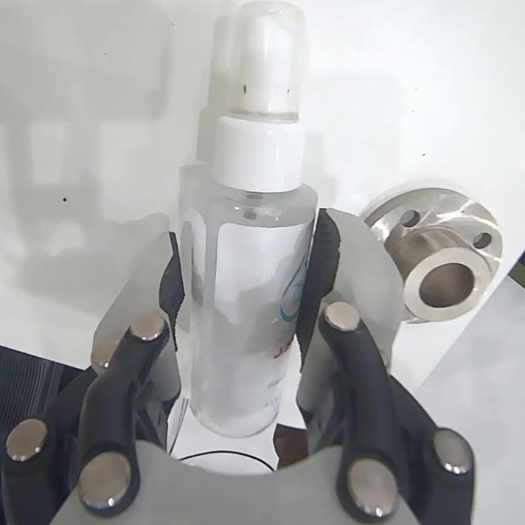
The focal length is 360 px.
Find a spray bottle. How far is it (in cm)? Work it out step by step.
Pixel: (251, 206)
Endpoints: (192, 208), (311, 229)
Apparent size = √((311 - 192)² + (229 - 208)²) = 121 px
Real size ≈ 3.5 cm
Depth = focal length · real size / apparent size = 360 · 3.5 / 121 = 10.4 cm
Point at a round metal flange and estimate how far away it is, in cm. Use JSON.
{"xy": [442, 239], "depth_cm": 12.0}
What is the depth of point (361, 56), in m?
0.113
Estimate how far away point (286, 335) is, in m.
0.113
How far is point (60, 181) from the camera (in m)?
0.136
